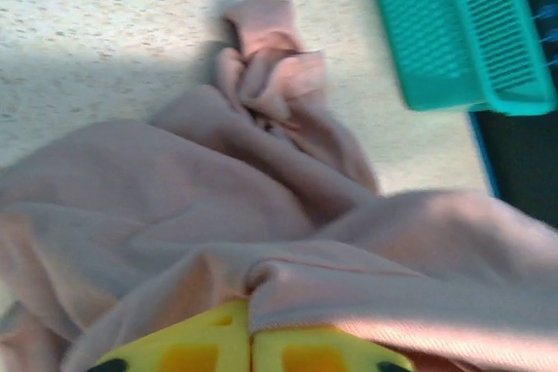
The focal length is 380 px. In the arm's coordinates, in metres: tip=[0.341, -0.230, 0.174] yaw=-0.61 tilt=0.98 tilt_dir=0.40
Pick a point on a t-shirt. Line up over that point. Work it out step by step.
T-shirt: at (149, 202)
Where the gripper would land: (251, 320)
Error right in the picture ≈ 0.014 m (measured in the arm's xy plane; from this camera angle, the point appears left of the landing spot)
Error up in the picture ≈ 0.054 m
Picture right, in the arm's axes = (cos(yaw), sin(yaw)) = (cos(-0.61), sin(-0.61)) = (0.820, -0.573)
Picture up, in the arm's axes = (-sin(yaw), cos(yaw)) = (0.573, 0.820)
Move = error right * picture right + error up * picture up = 0.014 * (0.820, -0.573) + 0.054 * (0.573, 0.820) = (0.042, 0.036) m
Goal = tip + move = (0.341, -0.230) + (0.042, 0.036) = (0.383, -0.194) m
Distance to move = sqrt(0.042^2 + 0.036^2) = 0.055 m
Already lined up (within 0.02 m)? 0.055 >= 0.02, so no
